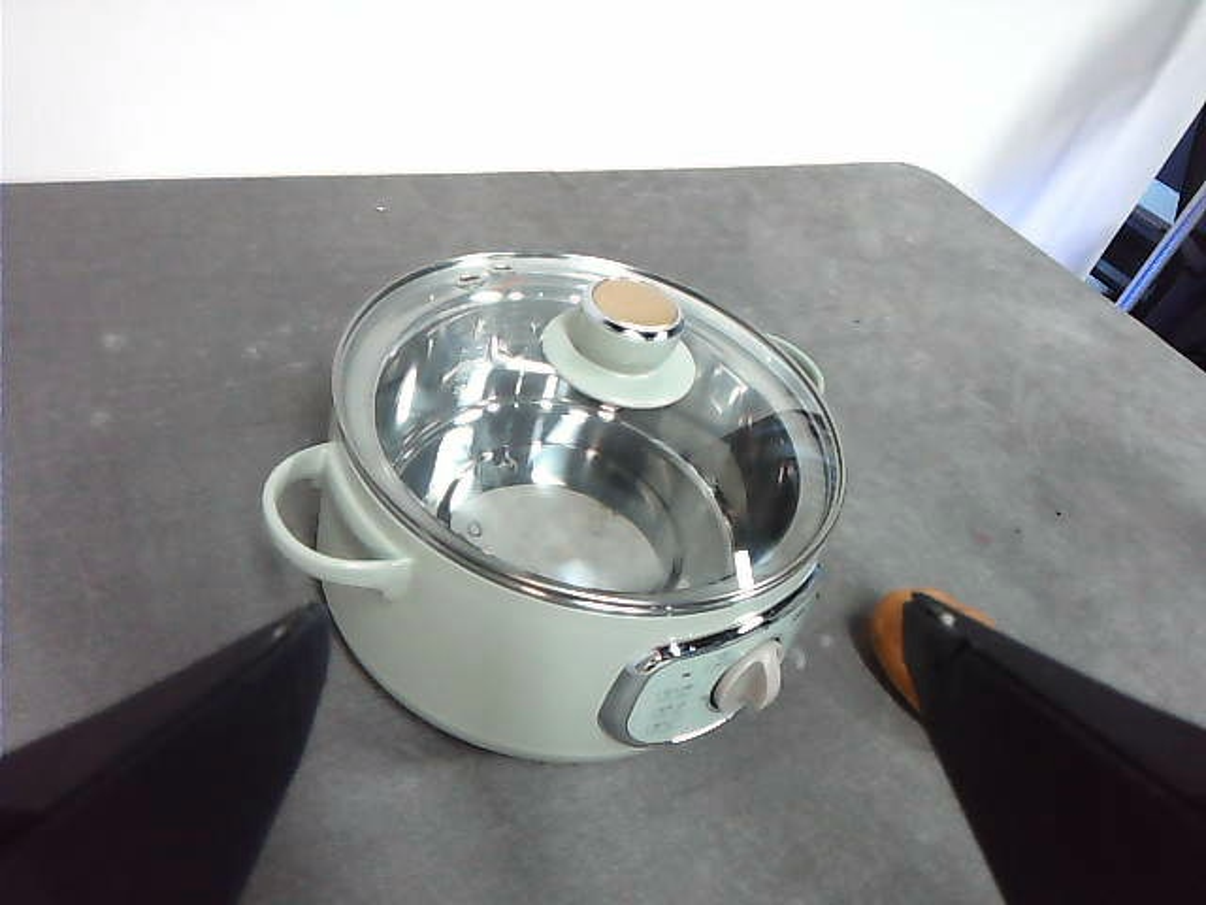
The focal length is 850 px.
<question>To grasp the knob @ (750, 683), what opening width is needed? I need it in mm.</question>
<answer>35</answer>
